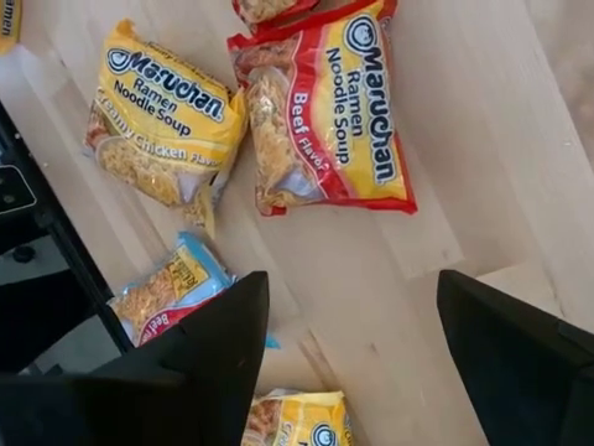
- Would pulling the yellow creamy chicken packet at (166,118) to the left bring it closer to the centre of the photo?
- no
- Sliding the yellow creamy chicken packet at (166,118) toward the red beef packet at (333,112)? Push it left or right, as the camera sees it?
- right
